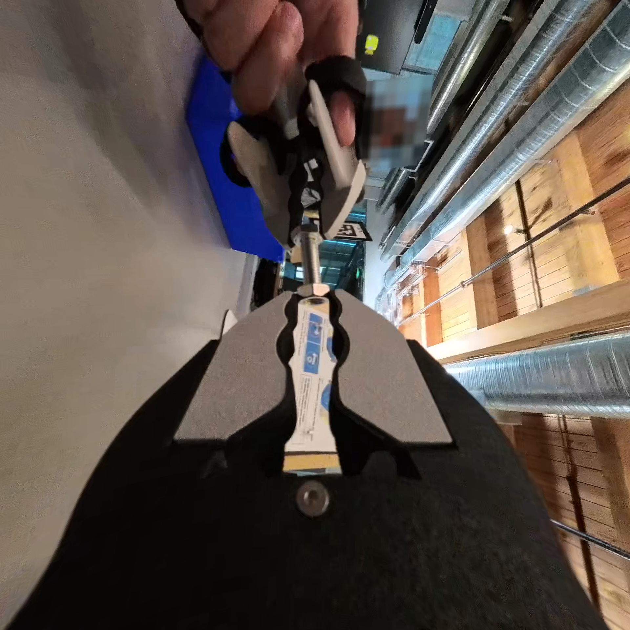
Prompt: Determine whether the shaft at <309, 255> is positioned farther from the camera than the spot at <509, 91>.
a) Yes
b) No
Response: b

Prompt: Determine whether the nut at <313, 290> is positioned farther from the camera than the spot at <458, 220>.
a) No
b) Yes
Response: a

Prompt: Determine whether the spot at <463, 233> is positioned farther from the camera than the spot at <66, 283>.
a) Yes
b) No
Response: a

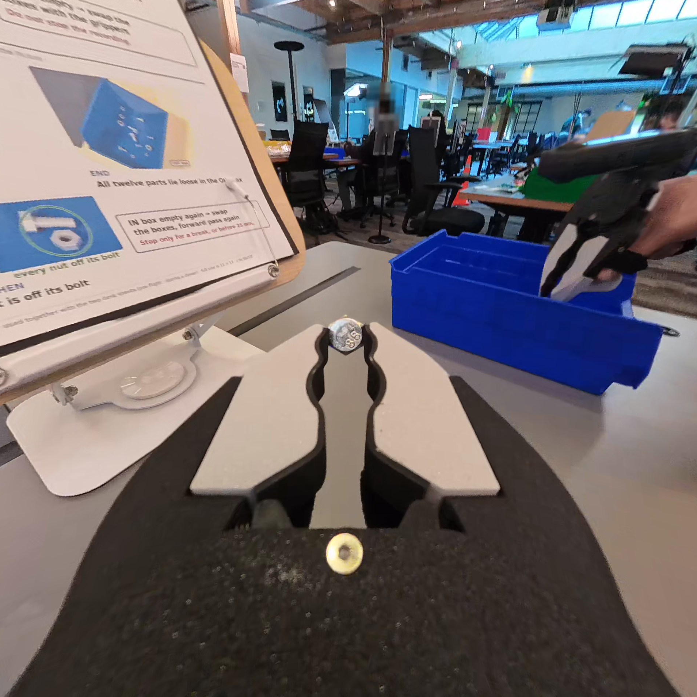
Prompt: Determine whether the bolt at <345, 335> is positioned farther from the camera than the wooden board at <251, 153>.
a) Yes
b) No
Response: b

Prompt: Determine whether the white stand at <93, 434> is positioned farther from the camera than the spot at <29, 118>.
a) Yes
b) No
Response: a

Prompt: Determine whether the spot at <606, 330> is positioned farther from the camera than the spot at <505, 210>.
a) Yes
b) No
Response: b

